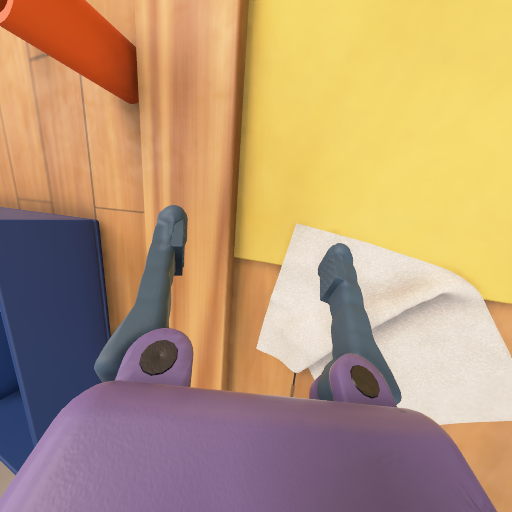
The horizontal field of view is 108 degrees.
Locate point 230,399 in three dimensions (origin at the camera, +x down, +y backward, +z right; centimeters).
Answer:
(3.0, -3.9, -0.5)

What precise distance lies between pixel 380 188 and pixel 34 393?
1.693ft

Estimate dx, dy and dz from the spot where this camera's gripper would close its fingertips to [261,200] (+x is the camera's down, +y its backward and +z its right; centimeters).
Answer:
(-5.2, -7.2, 0.4)

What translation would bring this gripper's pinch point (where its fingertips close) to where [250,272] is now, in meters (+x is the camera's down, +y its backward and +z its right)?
(0.032, -0.099, -0.009)

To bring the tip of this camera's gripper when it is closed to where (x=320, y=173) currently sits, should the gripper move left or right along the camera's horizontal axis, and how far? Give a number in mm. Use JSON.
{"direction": "right", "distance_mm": 62}

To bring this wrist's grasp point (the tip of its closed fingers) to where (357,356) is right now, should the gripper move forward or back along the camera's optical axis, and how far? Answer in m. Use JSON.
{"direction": "back", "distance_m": 0.069}

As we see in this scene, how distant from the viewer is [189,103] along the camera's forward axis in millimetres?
197

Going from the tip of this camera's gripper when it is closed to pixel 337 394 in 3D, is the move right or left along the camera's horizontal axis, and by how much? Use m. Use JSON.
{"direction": "right", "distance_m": 0.023}

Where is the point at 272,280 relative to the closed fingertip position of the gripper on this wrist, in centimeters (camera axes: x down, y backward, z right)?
(4.1, -9.1, 1.8)

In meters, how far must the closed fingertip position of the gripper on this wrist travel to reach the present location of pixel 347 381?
0.10

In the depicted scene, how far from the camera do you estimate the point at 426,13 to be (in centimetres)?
13.9

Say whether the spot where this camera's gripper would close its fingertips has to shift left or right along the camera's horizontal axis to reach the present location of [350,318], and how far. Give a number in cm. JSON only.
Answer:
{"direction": "right", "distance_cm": 4.1}

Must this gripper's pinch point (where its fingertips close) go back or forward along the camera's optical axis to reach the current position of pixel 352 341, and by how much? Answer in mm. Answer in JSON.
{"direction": "back", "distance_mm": 60}

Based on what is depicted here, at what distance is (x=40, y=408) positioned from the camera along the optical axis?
0.900 ft

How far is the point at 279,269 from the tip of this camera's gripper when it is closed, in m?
0.09

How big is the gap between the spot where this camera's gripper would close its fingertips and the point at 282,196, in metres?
0.09

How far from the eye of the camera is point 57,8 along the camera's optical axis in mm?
152

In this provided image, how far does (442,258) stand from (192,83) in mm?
297

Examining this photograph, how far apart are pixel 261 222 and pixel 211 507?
0.20m

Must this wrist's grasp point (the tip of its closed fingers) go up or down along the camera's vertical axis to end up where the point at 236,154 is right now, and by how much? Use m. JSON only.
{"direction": "up", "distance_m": 0.099}
